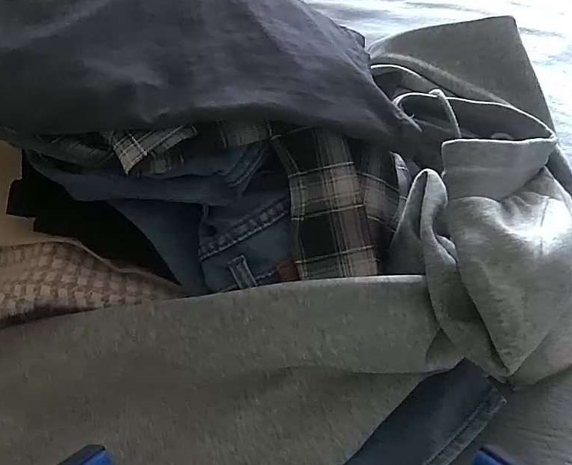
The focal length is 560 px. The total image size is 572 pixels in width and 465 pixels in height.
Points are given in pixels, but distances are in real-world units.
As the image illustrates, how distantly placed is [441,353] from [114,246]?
0.254m

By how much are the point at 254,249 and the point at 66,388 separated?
7.07 inches

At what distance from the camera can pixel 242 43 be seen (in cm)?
34.2

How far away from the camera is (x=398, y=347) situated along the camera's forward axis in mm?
394

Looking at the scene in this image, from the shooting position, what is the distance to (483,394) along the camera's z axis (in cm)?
39.2

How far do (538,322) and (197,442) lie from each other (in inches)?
11.18

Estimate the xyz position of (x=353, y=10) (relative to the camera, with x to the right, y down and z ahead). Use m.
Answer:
(0.094, -0.320, 0.752)

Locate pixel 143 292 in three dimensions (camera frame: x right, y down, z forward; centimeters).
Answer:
(-10.4, 4.2, 39.7)

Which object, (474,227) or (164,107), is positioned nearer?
(164,107)

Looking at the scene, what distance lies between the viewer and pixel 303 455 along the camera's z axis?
0.358 metres

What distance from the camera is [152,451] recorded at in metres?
0.358

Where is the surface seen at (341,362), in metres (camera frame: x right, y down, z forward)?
(0.040, 0.094, 0.397)

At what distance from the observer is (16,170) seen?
393mm

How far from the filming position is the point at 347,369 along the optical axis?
1.315 ft

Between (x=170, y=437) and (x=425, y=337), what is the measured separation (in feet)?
0.649

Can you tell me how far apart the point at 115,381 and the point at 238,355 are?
0.315 feet

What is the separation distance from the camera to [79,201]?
38.3cm

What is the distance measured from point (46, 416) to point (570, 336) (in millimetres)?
427

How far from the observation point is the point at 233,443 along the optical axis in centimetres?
36.2
